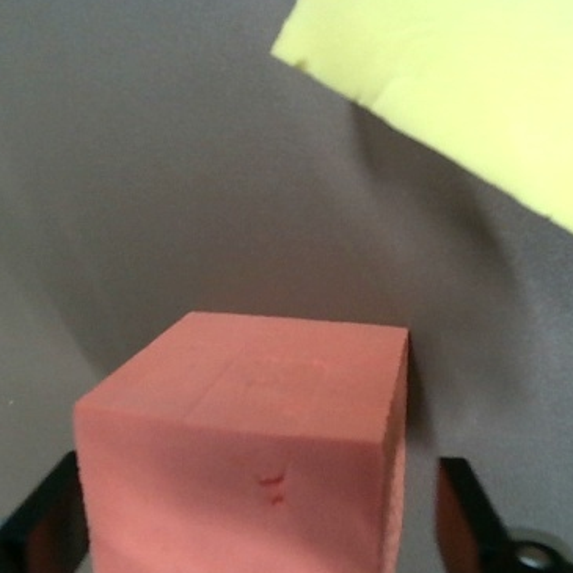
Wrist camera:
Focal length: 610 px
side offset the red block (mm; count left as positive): 1
